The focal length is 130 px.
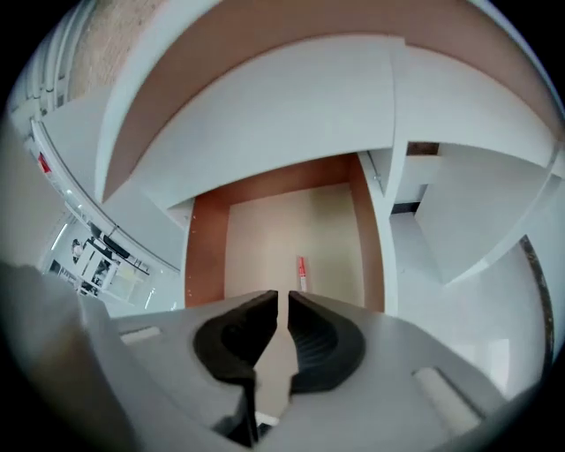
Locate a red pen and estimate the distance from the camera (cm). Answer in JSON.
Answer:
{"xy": [302, 272], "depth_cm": 21.5}

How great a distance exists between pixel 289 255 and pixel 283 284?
2.04 inches

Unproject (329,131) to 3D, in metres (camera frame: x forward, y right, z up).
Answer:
(0.078, 0.032, 0.064)

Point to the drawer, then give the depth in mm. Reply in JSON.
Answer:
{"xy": [264, 234], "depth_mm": 256}

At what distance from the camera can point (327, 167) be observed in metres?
0.206

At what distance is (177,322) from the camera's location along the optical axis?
1.87 inches

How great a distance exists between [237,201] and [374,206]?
26.0cm

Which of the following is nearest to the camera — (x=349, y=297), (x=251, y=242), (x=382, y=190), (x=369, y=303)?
(x=382, y=190)

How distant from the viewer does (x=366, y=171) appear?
0.130 meters

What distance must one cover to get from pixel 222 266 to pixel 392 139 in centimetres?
31.6

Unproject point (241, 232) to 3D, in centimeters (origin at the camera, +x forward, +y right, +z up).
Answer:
(27.2, -8.7, -1.6)

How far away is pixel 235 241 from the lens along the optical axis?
27.0 cm

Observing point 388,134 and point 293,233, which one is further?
point 293,233

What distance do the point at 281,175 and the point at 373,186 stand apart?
0.151 meters

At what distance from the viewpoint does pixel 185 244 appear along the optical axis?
0.650 ft

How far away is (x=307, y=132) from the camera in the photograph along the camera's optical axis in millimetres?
81

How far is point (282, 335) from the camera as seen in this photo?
19.4 cm

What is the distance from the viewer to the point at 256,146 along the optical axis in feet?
0.302
